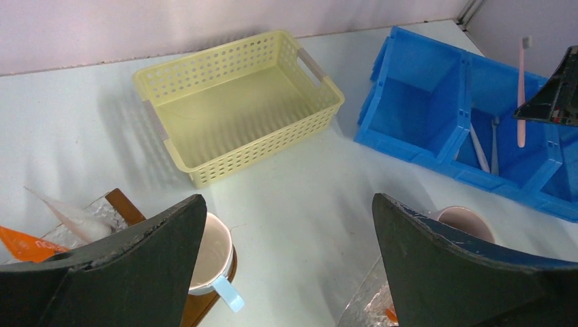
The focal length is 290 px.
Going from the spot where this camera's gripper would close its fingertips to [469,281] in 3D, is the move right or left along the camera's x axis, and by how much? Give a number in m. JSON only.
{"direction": "right", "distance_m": 0.043}

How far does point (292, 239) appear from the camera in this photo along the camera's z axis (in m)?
0.457

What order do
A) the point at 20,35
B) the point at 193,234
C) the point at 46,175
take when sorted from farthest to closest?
1. the point at 20,35
2. the point at 46,175
3. the point at 193,234

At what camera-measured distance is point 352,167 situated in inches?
21.15

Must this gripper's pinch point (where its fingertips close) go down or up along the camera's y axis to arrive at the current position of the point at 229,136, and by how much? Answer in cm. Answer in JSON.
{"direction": "up", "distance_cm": 6.8}

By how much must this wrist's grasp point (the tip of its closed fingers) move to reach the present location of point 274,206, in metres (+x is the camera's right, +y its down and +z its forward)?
(-0.026, 0.051, 0.331)

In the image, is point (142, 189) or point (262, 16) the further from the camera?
point (262, 16)

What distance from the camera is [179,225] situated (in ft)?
0.379

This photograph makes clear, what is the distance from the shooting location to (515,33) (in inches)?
29.50

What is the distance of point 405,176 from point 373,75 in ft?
0.790

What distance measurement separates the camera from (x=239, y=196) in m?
0.479

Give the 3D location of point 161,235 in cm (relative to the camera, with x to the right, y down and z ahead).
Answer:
(-4.4, 2.4, 9.9)

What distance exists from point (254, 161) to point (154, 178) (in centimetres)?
16.4

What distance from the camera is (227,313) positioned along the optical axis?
0.395m

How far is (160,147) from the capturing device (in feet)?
1.648

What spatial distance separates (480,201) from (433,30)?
19.87 inches

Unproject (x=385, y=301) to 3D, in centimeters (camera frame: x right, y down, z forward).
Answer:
(13.4, 19.6, 41.5)

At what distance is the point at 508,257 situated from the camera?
6.7cm

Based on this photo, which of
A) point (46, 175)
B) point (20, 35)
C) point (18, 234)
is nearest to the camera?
point (18, 234)

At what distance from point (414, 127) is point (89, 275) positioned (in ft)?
2.038

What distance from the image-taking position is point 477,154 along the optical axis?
1.911ft

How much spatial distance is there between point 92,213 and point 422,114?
611 millimetres

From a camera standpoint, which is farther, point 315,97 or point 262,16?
point 262,16

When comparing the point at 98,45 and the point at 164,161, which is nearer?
the point at 164,161

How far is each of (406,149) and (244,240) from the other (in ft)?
1.021

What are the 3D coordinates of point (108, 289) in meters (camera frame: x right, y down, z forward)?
(-0.045, 0.031, 0.071)

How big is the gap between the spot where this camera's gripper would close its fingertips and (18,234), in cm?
29.4
